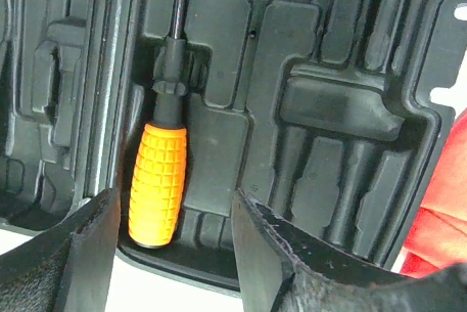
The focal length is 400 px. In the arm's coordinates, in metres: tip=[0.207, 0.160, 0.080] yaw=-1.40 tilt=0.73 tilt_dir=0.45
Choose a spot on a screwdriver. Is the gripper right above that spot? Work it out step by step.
Screwdriver: at (159, 169)
Spot straight below the gripper: (203, 164)
Error right in the image: about -0.018 m
Error up in the image: about 0.000 m
Image right, in the arm's axes = (cos(yaw), sin(yaw)) = (cos(-1.40), sin(-1.40)) = (0.170, -0.985)
Image up, in the arm's axes = (-sin(yaw), cos(yaw)) = (0.985, 0.170)
Move = error right * image right + error up * image up = -0.018 * (0.170, -0.985) + 0.000 * (0.985, 0.170) = (-0.003, 0.018) m
New position = tip + move = (0.207, 0.160) + (-0.003, 0.018) = (0.204, 0.178) m
Distance to move = sqrt((-0.003)^2 + 0.018^2) = 0.018 m
Lined up (within 0.02 m)? 0.018 < 0.02, so yes
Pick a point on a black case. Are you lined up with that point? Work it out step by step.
Black case: at (12, 25)
Spot straight below the gripper: (203, 164)
Error right in the image: about -0.110 m
Error up in the image: about 0.073 m
Image right, in the arm's axes = (cos(yaw), sin(yaw)) = (cos(-1.40), sin(-1.40)) = (0.170, -0.985)
Image up, in the arm's axes = (-sin(yaw), cos(yaw)) = (0.985, 0.170)
Move = error right * image right + error up * image up = -0.110 * (0.170, -0.985) + 0.073 * (0.985, 0.170) = (0.053, 0.121) m
New position = tip + move = (0.207, 0.160) + (0.053, 0.121) = (0.260, 0.281) m
Distance to move = sqrt(0.053^2 + 0.121^2) = 0.132 m
Lined up (within 0.02 m)? 0.132 >= 0.02, so no
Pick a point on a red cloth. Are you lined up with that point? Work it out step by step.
Red cloth: at (455, 229)
Spot straight below the gripper: (203, 164)
Error right in the image: about 0.118 m
Error up in the image: about -0.023 m
Image right, in the arm's axes = (cos(yaw), sin(yaw)) = (cos(-1.40), sin(-1.40)) = (0.170, -0.985)
Image up, in the arm's axes = (-sin(yaw), cos(yaw)) = (0.985, 0.170)
Move = error right * image right + error up * image up = 0.118 * (0.170, -0.985) + (-0.023) * (0.985, 0.170) = (-0.003, -0.120) m
New position = tip + move = (0.207, 0.160) + (-0.003, -0.120) = (0.204, 0.040) m
Distance to move = sqrt((-0.003)^2 + (-0.120)^2) = 0.120 m
Lined up (within 0.02 m)? 0.120 >= 0.02, so no
